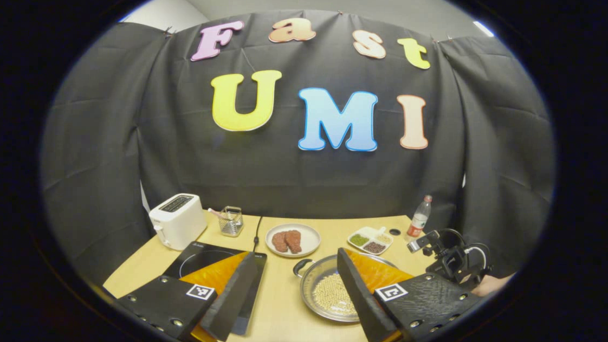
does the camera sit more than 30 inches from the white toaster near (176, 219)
no
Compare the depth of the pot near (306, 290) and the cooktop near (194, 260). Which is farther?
the cooktop
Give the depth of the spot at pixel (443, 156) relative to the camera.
roughly 31 inches
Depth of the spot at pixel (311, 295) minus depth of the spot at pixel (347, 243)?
roughly -12 inches
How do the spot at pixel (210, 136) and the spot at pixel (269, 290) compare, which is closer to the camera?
the spot at pixel (269, 290)
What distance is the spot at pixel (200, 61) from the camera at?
roughly 25 inches
